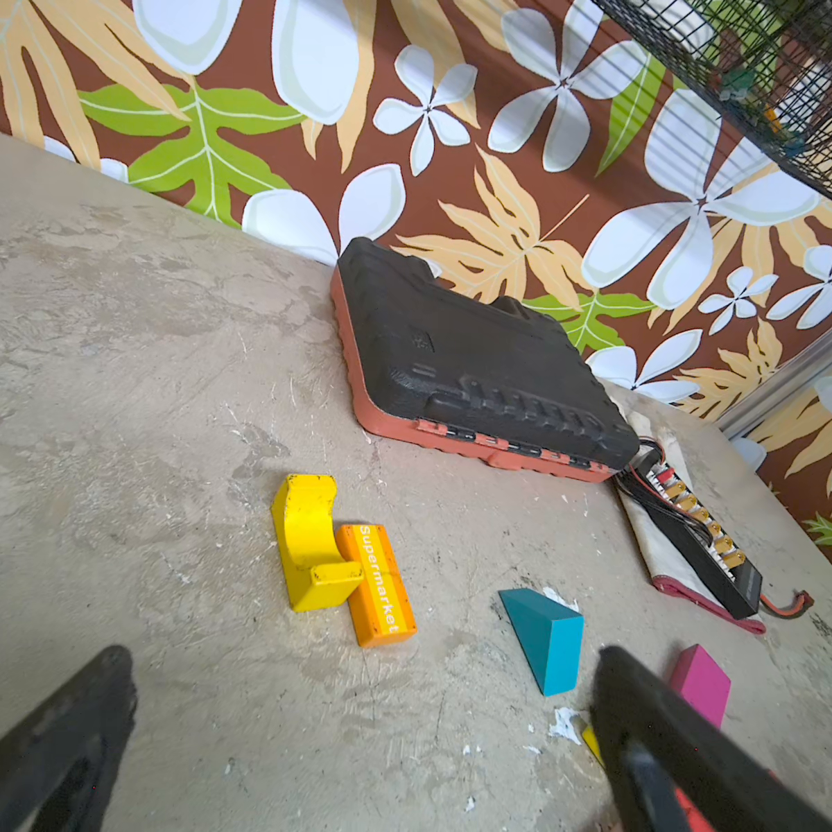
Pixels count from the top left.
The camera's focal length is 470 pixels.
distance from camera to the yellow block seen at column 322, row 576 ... 0.22 m
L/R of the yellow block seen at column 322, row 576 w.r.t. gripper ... left
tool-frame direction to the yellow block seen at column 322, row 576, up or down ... down
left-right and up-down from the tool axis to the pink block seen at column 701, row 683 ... right: 0.23 m, down: 0.20 m
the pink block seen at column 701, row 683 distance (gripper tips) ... 0.33 m
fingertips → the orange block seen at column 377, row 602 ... 0.15 m
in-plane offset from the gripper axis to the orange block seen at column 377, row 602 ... right: 0.01 m, down: 0.10 m
